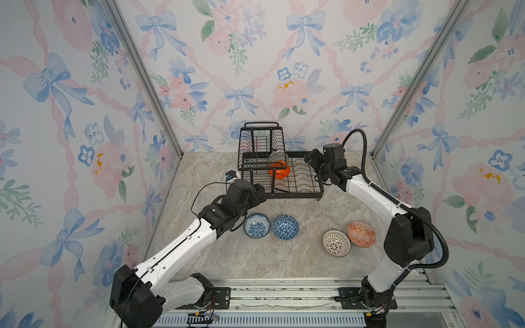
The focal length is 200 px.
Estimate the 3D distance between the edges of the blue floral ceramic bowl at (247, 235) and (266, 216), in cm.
11.7
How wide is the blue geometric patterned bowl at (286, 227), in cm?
11.4
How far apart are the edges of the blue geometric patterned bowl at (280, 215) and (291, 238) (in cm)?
10.9
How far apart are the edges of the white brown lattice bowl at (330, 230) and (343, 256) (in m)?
0.113
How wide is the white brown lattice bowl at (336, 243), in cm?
11.1
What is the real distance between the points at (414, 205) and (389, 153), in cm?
33.1
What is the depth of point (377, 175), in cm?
114.3
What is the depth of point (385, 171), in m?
1.171
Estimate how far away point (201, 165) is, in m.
1.168
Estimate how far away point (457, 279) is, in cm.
72.7
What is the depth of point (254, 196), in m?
0.686
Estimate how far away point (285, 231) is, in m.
0.911
